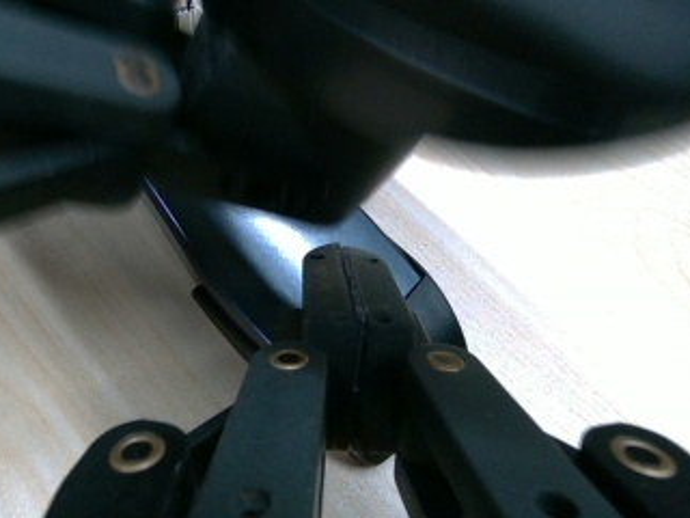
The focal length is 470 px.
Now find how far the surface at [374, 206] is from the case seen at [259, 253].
0.048 meters.

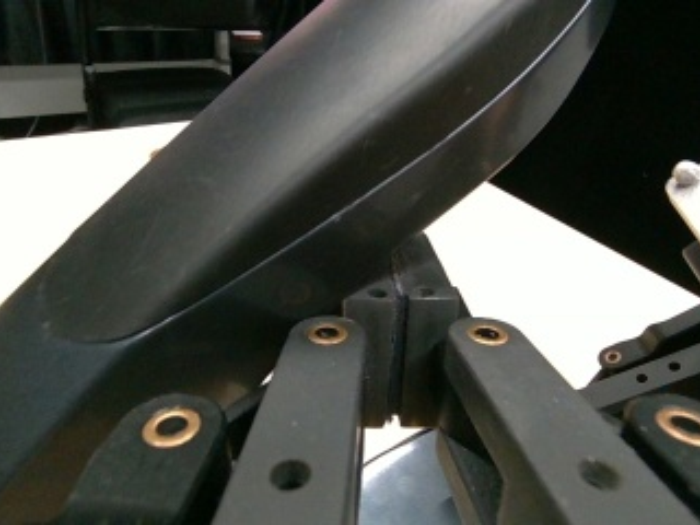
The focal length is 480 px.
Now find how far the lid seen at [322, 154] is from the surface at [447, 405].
0.047 meters.

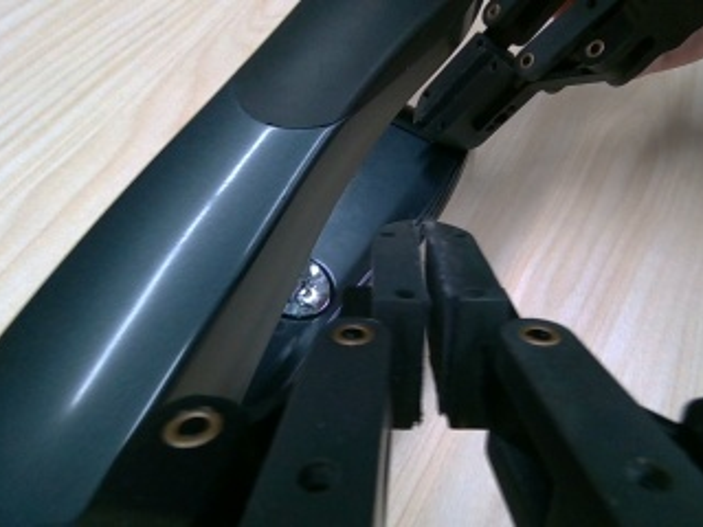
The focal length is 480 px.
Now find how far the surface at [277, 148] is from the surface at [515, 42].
0.109 meters.

